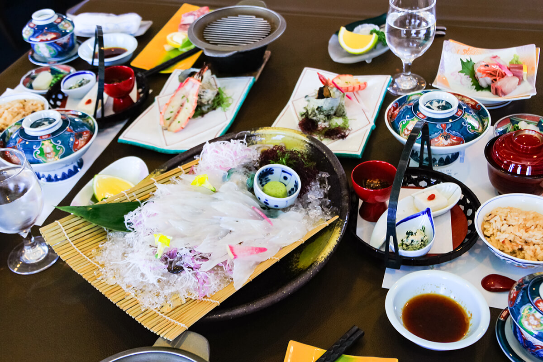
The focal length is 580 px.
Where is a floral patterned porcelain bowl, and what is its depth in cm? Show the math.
Pixel: (440, 121)
Edges: (384, 115), (488, 129)
Apparent span = sqrt((488 - 384)^2 + (129 - 115)^2) = 105 px
Actual span: about 14.9 cm
Depth = focal length * actual span / apparent span = 580 * 14.9 / 105 = 82.3 cm
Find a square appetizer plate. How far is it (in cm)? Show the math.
Pixel: (195, 127)
Edges: (120, 142), (253, 82)
Apparent span = sqrt((253 - 120)^2 + (142 - 82)^2) = 146 px
Actual span: about 25.2 cm
Depth = focal length * actual span / apparent span = 580 * 25.2 / 146 = 100.1 cm
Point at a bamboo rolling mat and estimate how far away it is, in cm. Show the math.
Pixel: (89, 238)
Edges: (41, 234), (248, 282)
Apparent span = sqrt((248 - 41)^2 + (282 - 234)^2) = 212 px
Actual span: about 26.0 cm
Depth = focal length * actual span / apparent span = 580 * 26.0 / 212 = 71.1 cm
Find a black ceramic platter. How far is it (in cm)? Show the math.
Pixel: (304, 253)
Edges: (269, 305), (301, 132)
Apparent span = sqrt((301 - 269)^2 + (305 - 132)^2) = 176 px
Actual span: about 21.9 cm
Depth = focal length * actual span / apparent span = 580 * 21.9 / 176 = 72.2 cm
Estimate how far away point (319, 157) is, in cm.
82.8
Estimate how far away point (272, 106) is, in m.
1.04
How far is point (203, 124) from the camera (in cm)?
100.4
